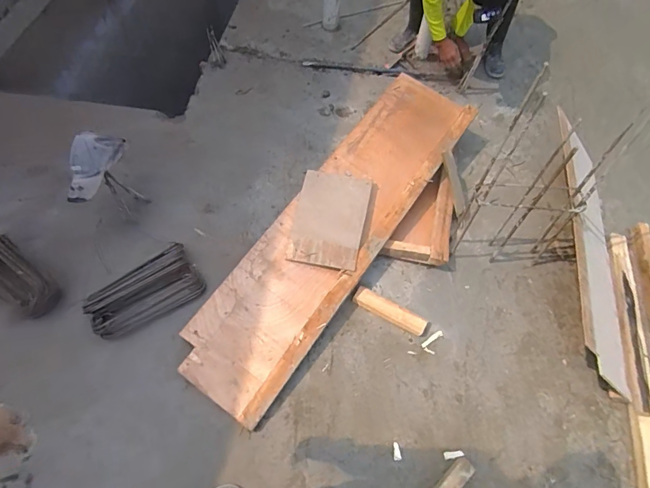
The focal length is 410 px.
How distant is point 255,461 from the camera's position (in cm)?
126.6

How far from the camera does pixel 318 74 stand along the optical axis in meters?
2.350

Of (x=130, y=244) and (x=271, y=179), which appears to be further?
(x=271, y=179)

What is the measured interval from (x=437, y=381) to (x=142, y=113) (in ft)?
6.276

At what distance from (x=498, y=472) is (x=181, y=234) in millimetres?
1445

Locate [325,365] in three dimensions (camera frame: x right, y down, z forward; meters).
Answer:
(0.001, 0.422, 1.431)

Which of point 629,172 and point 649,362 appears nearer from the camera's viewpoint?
point 649,362

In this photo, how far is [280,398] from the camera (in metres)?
1.360

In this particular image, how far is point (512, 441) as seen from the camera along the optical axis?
52.09 inches

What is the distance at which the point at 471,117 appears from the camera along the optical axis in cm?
184.9

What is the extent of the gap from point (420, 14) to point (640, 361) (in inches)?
75.95

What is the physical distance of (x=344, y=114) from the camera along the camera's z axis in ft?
7.145

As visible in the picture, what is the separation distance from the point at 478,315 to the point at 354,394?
55.6 cm

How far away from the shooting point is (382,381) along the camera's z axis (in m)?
1.413

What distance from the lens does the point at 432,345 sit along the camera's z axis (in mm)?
1482

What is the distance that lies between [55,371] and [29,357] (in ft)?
0.405

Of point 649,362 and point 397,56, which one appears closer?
point 649,362

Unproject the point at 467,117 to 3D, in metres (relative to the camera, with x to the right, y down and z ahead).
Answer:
(0.641, -0.565, 1.845)

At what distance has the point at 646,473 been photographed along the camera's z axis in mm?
1270

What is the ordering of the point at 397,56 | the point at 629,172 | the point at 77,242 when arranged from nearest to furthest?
the point at 77,242 < the point at 629,172 < the point at 397,56

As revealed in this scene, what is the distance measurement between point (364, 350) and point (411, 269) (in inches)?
15.20

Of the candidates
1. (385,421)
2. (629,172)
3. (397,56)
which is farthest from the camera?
(397,56)

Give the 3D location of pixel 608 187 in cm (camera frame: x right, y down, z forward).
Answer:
(142.8, -28.2, 207.2)
